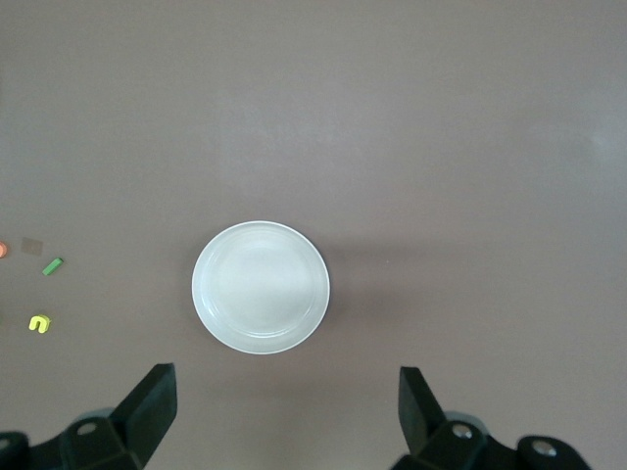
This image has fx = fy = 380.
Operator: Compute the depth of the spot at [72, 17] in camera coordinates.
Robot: roughly 512 millimetres
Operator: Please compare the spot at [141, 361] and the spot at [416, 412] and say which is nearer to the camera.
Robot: the spot at [416, 412]
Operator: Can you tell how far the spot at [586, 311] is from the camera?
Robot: roughly 586 millimetres
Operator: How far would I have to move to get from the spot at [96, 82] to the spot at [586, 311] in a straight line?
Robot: roughly 803 millimetres
